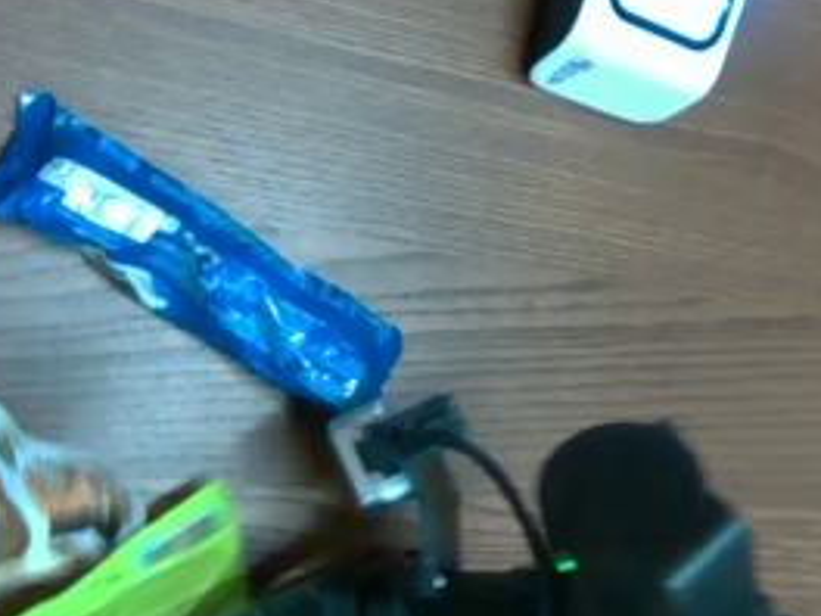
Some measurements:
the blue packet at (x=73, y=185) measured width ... 5 cm
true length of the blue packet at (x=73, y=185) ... 19 cm
